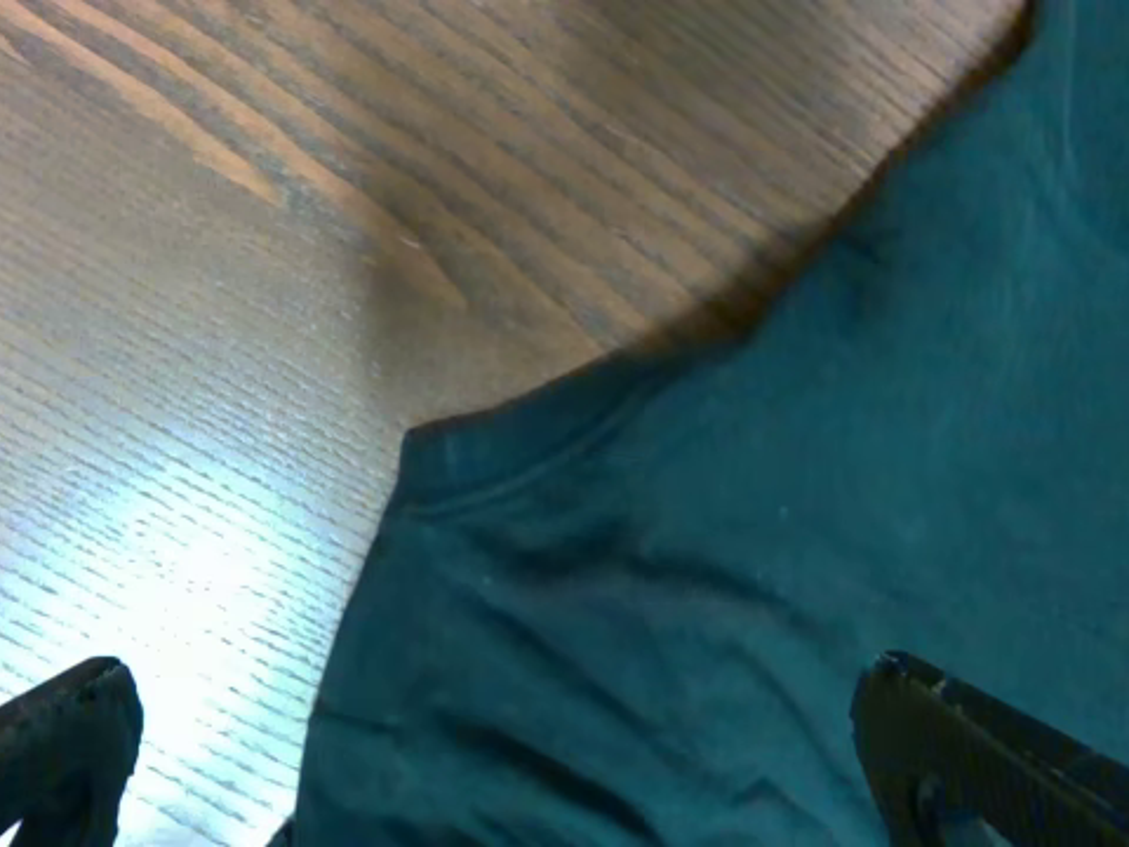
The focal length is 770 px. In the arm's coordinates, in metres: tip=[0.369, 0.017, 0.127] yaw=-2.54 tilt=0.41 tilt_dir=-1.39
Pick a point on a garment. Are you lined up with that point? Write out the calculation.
Garment: pixel (930, 478)
Where the gripper would land: (417, 497)
Gap right in the picture ≈ 0.171 m
Gap up in the picture ≈ 0.004 m
Picture right, in the arm's axes = (cos(yaw), sin(yaw)) = (cos(-2.54), sin(-2.54)) = (-0.824, -0.566)
Picture up, in the arm's axes = (-sin(yaw), cos(yaw)) = (0.566, -0.824)
Move = gap right × picture right + gap up × picture up = 0.171 × (-0.824, -0.566) + 0.004 × (0.566, -0.824) = (-0.139, -0.100) m
New position = tip + move = (0.369, 0.017) + (-0.139, -0.100) = (0.230, -0.083) m
Distance to move = √((-0.139)² + (-0.100)²) = 0.171 m
Lined up (within 0.02 m)? 0.171 ≥ 0.02, so no
